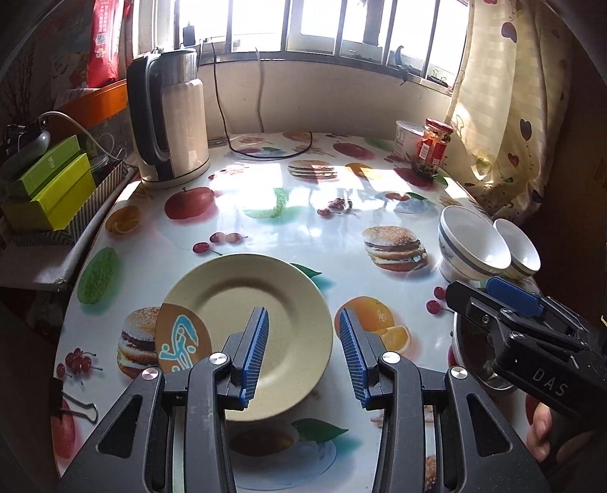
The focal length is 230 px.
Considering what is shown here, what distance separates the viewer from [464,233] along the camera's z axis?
0.257 meters

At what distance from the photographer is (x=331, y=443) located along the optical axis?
0.143 metres

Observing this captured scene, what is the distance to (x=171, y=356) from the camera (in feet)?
0.500

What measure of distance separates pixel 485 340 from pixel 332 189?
12.67 inches

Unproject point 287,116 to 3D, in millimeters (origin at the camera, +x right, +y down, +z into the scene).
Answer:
(-38, -373, 551)

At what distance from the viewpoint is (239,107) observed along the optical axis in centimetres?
51.2

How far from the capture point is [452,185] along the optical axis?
1.490 ft

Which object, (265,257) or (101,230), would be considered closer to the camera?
(265,257)

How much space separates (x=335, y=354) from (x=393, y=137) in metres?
0.665

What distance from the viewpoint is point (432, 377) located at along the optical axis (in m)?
0.064

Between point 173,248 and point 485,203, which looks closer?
point 173,248

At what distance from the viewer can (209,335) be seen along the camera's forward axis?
176 millimetres

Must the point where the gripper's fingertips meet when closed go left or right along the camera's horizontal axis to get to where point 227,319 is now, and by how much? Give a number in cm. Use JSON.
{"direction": "left", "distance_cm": 6.3}

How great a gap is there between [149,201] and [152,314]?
215 mm

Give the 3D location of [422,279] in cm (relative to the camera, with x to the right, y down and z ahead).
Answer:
(15.0, 3.1, 26.3)

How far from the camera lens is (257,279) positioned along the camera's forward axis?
0.209m

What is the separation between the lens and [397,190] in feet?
1.302

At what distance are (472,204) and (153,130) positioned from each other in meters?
0.604

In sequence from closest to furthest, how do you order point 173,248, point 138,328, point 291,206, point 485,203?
point 138,328
point 173,248
point 291,206
point 485,203

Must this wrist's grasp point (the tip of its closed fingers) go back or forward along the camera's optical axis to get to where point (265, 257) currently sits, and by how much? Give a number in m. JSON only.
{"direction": "forward", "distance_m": 0.086}

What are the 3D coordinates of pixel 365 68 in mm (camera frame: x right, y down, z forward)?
(170, -499, 462)

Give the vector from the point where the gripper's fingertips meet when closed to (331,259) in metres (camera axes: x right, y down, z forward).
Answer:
(0.034, -0.029, 0.140)

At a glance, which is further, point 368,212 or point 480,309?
point 368,212

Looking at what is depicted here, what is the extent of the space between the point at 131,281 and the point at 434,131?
0.569m

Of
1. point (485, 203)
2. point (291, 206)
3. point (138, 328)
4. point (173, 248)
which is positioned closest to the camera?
point (138, 328)

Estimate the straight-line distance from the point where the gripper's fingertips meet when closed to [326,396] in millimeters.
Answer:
97

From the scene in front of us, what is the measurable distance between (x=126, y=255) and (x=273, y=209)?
217mm
